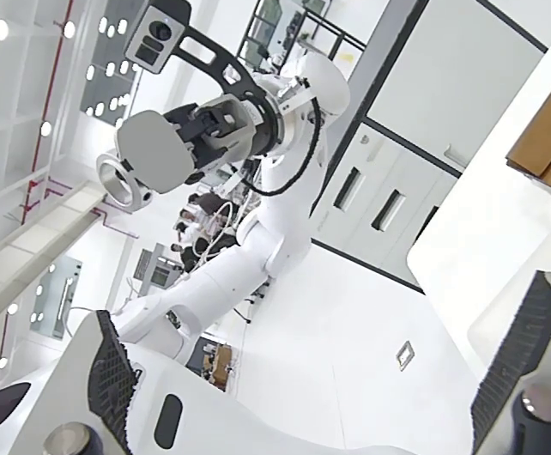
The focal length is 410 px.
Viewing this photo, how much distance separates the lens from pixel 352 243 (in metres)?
1.113

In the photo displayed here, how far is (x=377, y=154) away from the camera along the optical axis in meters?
1.033

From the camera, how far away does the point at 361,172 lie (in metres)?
1.046

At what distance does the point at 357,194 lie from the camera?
106.4 cm

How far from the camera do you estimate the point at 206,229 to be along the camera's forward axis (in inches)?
160.26

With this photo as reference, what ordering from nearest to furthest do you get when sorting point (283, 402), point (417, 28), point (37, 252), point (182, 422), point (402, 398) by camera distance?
1. point (182, 422)
2. point (417, 28)
3. point (402, 398)
4. point (283, 402)
5. point (37, 252)

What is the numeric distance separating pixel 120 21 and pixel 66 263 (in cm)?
329.1

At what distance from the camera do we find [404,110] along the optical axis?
1029 millimetres

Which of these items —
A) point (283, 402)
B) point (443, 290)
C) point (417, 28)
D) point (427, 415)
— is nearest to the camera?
point (443, 290)

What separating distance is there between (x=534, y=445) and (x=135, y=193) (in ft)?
1.075

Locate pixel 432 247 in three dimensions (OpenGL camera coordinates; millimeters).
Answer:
(340, -47, -892)

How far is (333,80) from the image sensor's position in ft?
1.562

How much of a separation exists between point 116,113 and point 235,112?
20.325ft

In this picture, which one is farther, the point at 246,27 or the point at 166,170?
the point at 246,27

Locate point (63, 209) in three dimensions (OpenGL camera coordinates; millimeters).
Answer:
(-2997, 203, -6235)

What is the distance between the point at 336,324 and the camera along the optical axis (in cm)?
374.0

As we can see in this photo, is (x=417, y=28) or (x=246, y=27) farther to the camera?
(x=246, y=27)

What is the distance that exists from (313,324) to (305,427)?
3.793ft

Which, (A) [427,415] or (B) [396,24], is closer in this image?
(B) [396,24]

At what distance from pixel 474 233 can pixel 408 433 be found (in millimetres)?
1719

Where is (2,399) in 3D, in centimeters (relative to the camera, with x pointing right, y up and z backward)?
(-28.8, -18.1, -43.6)

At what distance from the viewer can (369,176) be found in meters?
1.050

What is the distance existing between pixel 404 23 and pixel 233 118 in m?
0.786
